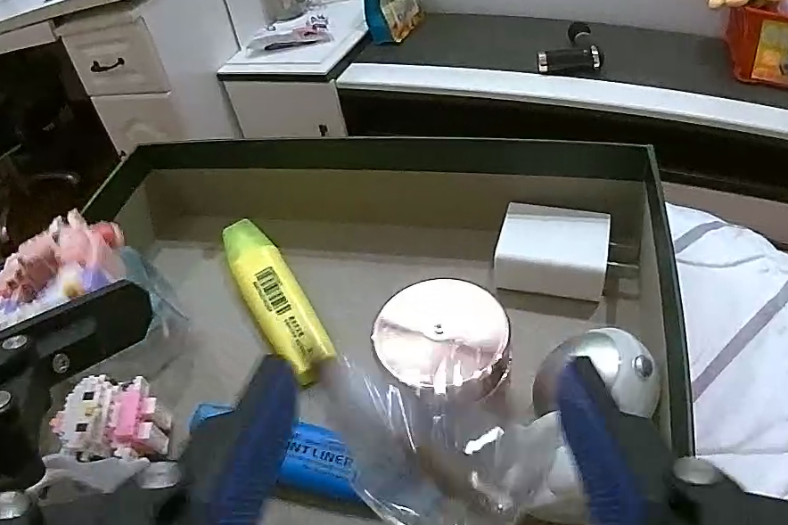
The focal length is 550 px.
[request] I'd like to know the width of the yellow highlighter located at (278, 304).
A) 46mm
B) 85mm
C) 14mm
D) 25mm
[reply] D) 25mm
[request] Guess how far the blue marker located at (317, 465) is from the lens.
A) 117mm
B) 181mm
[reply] B) 181mm
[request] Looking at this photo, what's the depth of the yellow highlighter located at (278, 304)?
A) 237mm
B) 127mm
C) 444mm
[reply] A) 237mm
